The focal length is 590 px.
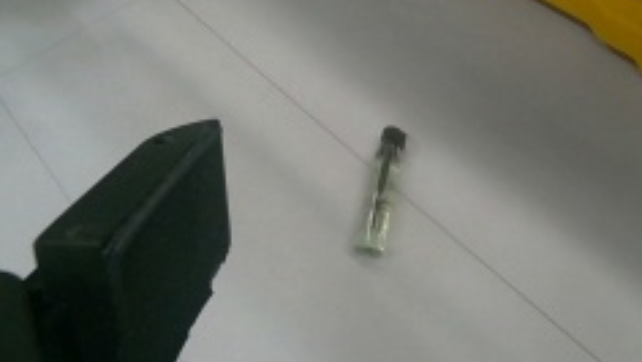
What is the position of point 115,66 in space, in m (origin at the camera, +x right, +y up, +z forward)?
(-0.095, 0.054, 0.287)

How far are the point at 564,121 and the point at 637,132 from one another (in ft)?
0.092

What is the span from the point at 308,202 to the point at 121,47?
0.134 meters

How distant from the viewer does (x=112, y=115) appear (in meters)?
0.271

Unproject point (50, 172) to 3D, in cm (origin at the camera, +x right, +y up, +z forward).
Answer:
(-10.9, 0.4, 25.9)

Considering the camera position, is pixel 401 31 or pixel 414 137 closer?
pixel 414 137

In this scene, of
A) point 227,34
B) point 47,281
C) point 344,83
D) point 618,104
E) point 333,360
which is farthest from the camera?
point 227,34

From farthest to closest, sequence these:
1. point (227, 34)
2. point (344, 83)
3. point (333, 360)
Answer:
point (227, 34) > point (344, 83) > point (333, 360)

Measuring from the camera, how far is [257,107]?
0.849 feet

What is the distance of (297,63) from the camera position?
26.8cm

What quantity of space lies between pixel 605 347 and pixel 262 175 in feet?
0.450

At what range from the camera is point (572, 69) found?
23.7 cm

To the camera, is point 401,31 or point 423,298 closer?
point 423,298

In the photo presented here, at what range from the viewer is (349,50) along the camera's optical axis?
26.7 centimetres

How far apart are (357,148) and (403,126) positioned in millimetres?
21

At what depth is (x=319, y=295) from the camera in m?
0.208

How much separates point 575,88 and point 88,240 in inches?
8.42

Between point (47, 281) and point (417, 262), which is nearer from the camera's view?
point (47, 281)

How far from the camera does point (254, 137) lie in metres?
0.250

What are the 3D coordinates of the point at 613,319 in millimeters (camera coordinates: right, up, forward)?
(93, -45, 183)

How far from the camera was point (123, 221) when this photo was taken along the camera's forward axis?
0.234ft

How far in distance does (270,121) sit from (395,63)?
0.060m

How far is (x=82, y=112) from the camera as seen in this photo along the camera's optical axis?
0.900 feet
